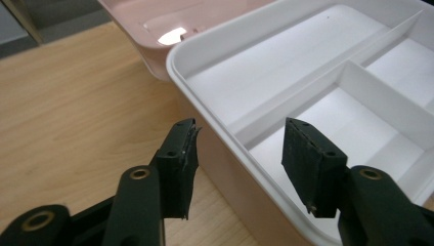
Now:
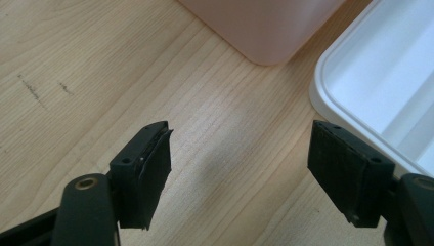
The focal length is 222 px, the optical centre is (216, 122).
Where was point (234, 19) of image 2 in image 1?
[245, 215]
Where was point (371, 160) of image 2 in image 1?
on the gripper
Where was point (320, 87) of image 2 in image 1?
out of view
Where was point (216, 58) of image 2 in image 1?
[225, 230]
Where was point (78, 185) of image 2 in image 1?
on the gripper
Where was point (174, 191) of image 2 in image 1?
out of view
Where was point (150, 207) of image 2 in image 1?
on the gripper
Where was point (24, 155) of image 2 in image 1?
out of view
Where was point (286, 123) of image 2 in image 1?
out of view
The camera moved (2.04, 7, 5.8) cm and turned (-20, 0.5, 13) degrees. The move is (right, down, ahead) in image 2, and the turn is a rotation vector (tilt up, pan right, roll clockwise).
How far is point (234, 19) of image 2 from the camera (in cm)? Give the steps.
Same point in image 1: (245, 215)
Lens distortion: small
Corrected for the turn = (245, 215) rotated by (20, -0.5, -13) degrees = (251, 125)
Parallax in y = 125 − 19 = 106 px
Pixels from centre = 125 − 122 = 3 px
Depth = (focal length × move down − pixels from centre × move ahead) / parallax = (222 × 7 − 3 × 5.8) / 106 = (1554 − 17.4) / 106 = 1536.6 / 106 = 14.5 cm
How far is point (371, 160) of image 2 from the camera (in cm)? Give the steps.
Same point in image 1: it moves with the camera, so can't triangulate
Depth by eye ≈ 6.8 cm
